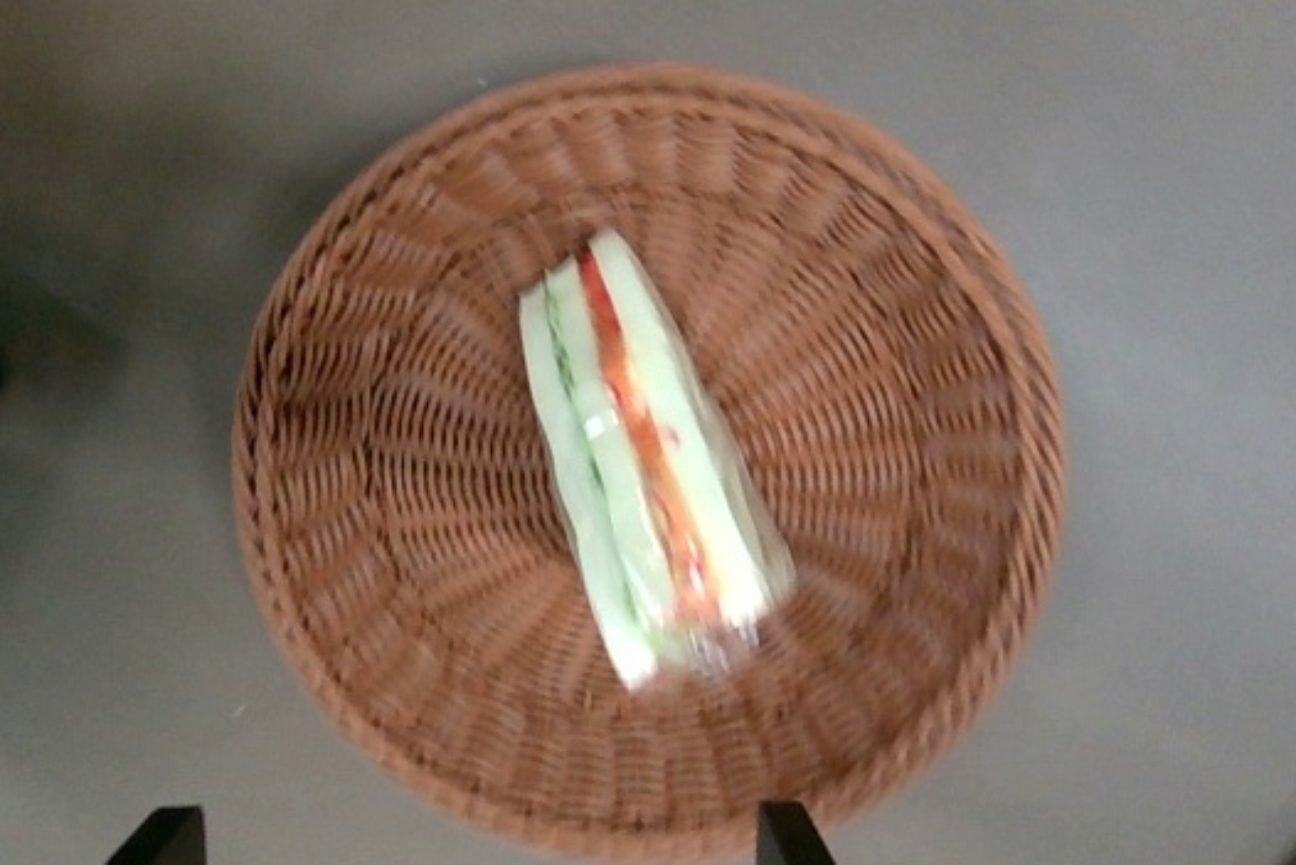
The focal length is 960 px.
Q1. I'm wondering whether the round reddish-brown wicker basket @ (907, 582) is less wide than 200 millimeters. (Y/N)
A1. N.

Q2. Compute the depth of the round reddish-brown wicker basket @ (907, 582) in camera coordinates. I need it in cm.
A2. Depth: 37.9 centimeters.

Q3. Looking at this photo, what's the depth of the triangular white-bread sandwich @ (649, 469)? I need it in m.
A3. Roughly 0.287 meters from the viewpoint.

